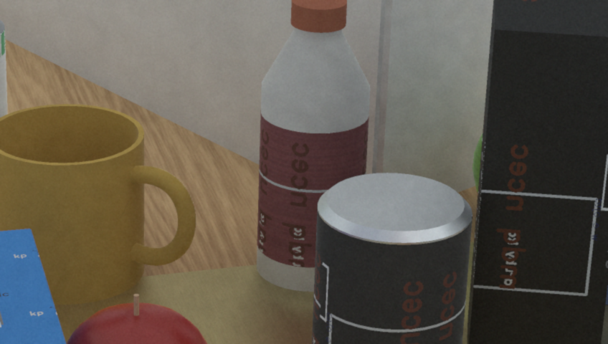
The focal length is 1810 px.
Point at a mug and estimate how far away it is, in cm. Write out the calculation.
Pixel: (85, 198)
Edge pixels: (21, 109), (141, 276)
Apparent span = √((141 - 21)² + (276 - 109)²) = 206 px
True span ≈ 11.6 cm
Depth = focal length · true span / apparent span = 1810 · 11.6 / 206 = 101.9 cm
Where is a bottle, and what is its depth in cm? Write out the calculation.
Pixel: (307, 137)
Edge pixels: (260, 143), (366, 147)
Apparent span = √((366 - 260)² + (147 - 143)²) = 106 px
True span ≈ 5.9 cm
Depth = focal length · true span / apparent span = 1810 · 5.9 / 106 = 100.7 cm
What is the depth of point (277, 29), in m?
1.127
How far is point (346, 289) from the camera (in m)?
0.848
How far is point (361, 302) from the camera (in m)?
0.846
